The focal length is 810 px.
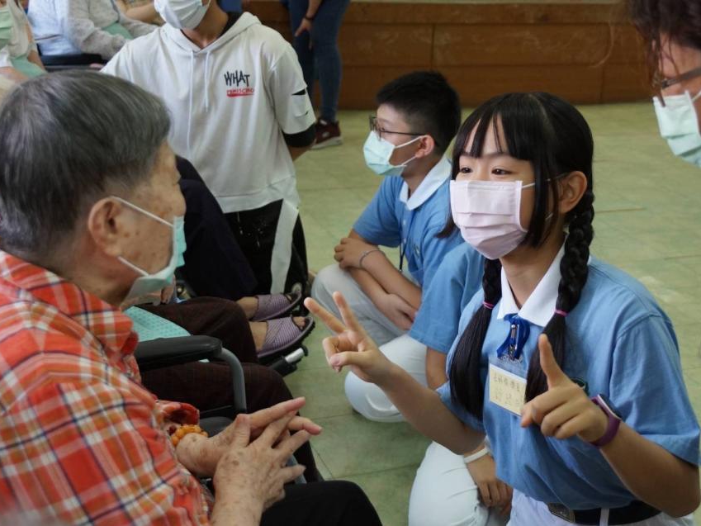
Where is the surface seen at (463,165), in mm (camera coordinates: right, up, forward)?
(223, 192, 1592)

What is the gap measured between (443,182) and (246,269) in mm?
767

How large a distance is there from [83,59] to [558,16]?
4.50 m

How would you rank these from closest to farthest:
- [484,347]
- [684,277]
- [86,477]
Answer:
[86,477]
[484,347]
[684,277]

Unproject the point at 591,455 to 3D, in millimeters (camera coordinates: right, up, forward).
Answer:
(411, -328, 1379)

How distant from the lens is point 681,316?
10.8 ft

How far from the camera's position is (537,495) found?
1.51 metres

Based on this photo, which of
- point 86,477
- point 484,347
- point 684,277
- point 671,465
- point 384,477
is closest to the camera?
point 86,477

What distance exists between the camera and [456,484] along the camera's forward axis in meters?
2.05

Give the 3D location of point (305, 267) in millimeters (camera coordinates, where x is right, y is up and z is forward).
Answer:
(-180, -20, 3210)

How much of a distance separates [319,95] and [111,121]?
5587 millimetres

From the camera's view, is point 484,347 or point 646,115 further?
point 646,115

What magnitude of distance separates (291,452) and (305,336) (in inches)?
55.5

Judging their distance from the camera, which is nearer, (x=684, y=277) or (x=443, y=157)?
(x=443, y=157)

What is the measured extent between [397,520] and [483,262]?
734 millimetres

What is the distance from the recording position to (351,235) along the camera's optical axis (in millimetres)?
2983

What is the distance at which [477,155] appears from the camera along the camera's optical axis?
155 cm

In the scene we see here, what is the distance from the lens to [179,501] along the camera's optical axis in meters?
1.15

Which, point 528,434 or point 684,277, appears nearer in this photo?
point 528,434

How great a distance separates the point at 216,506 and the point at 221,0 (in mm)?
4233

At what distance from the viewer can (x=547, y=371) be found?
118 centimetres

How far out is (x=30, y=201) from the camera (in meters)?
1.12

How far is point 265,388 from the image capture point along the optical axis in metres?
2.03
